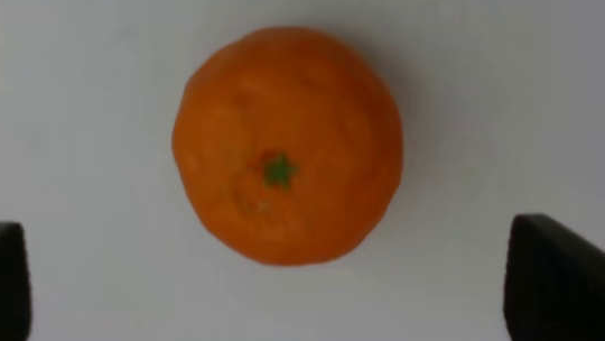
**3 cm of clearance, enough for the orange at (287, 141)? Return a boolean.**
false

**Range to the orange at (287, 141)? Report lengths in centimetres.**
18.8 cm

